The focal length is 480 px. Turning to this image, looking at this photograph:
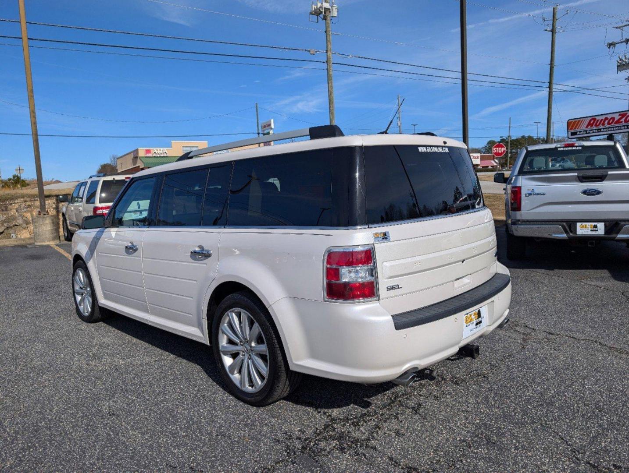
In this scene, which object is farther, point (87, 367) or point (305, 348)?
point (87, 367)

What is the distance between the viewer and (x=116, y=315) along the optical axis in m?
5.89

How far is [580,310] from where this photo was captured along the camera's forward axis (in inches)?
209

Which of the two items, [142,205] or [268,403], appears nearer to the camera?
[268,403]

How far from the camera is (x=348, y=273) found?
2.72 m

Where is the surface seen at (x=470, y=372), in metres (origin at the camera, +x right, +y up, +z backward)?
(1.21, -1.06, -3.72)

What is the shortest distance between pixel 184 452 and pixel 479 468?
1.66m

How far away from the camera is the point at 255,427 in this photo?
10.1 feet

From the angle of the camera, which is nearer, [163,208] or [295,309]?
[295,309]

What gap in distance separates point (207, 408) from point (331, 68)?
19.9 meters

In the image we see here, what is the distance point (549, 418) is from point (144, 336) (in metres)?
3.89

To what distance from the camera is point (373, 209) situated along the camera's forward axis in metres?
2.90

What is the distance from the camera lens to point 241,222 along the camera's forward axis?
11.3 feet

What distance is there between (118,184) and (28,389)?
1070 centimetres

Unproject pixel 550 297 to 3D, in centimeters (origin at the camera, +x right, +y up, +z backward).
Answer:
(288, -75, -587)

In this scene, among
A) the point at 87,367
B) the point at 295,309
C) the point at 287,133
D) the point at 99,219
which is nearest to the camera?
the point at 295,309

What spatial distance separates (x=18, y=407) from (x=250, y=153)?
2.51 m

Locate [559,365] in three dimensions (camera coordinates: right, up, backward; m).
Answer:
(1.94, -1.03, -3.81)

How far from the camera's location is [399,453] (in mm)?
2713

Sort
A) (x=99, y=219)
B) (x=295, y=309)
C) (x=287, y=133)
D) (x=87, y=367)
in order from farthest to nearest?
1. (x=99, y=219)
2. (x=87, y=367)
3. (x=287, y=133)
4. (x=295, y=309)

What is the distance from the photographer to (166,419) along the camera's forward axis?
3229 mm

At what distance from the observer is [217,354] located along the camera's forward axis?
3.62 metres

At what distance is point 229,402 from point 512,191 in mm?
5603
